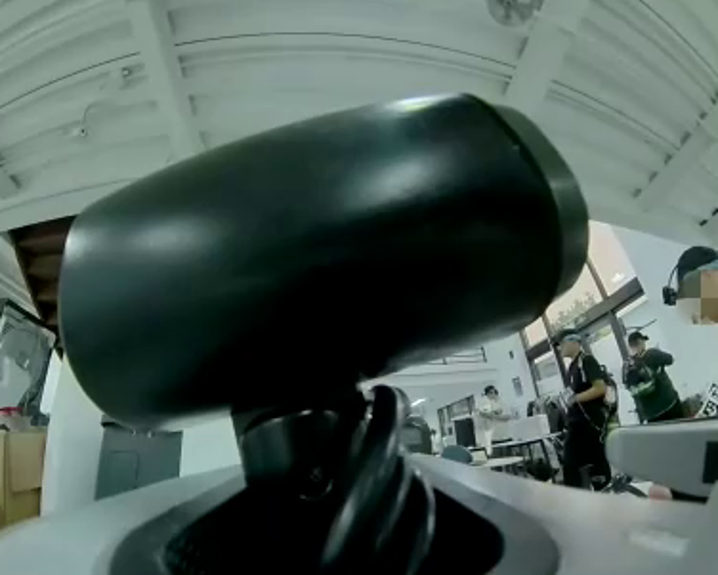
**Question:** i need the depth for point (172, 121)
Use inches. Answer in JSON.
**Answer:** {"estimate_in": 50.3}

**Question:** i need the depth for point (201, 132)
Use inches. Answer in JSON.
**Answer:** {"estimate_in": 60.5}

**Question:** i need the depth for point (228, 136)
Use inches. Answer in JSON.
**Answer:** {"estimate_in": 63.0}

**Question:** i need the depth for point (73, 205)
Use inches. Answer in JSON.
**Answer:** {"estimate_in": 56.2}

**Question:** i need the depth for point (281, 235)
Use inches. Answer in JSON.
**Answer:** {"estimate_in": 2.6}

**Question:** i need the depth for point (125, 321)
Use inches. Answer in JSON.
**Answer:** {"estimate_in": 2.3}

